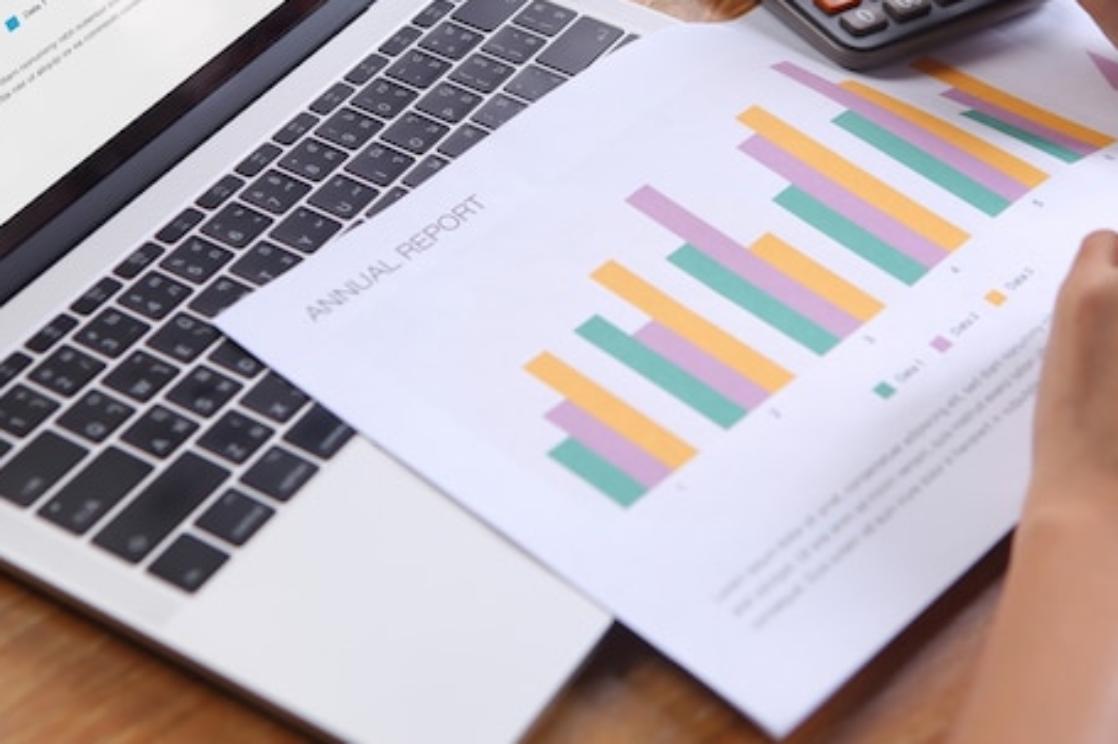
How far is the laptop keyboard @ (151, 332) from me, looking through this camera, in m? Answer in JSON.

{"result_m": 0.621}

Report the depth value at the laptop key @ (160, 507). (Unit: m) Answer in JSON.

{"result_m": 0.579}

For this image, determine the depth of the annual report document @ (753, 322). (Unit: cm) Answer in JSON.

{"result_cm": 61.5}

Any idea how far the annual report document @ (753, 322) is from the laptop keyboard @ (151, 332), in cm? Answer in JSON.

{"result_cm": 14.8}

